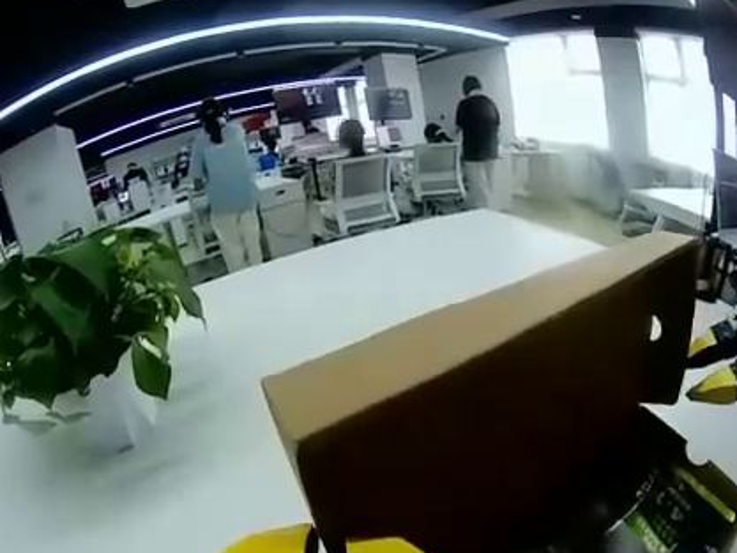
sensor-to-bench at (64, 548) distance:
0.23 m
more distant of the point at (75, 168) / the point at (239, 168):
The point at (75, 168)
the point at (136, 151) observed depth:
5.19 m
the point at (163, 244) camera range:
0.47 m
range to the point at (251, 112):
5.71 m
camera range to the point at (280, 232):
3.00 m
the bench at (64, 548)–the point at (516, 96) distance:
5.80 m
